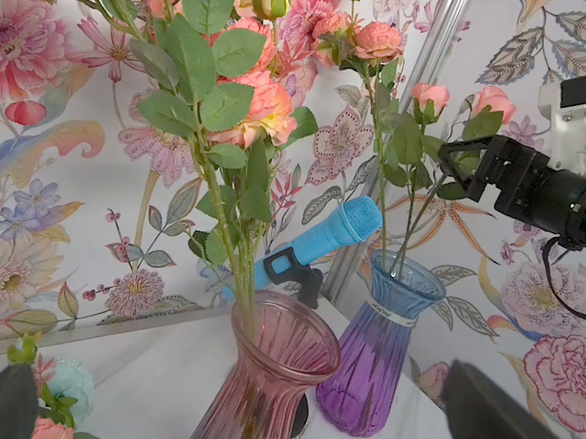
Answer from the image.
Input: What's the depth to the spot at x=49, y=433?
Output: 32.8 centimetres
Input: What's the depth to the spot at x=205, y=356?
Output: 63.3 centimetres
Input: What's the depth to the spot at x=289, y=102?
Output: 31.0 centimetres
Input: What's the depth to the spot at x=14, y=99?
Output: 40.0 centimetres
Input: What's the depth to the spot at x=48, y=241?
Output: 50.3 centimetres
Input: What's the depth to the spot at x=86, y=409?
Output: 44.4 centimetres
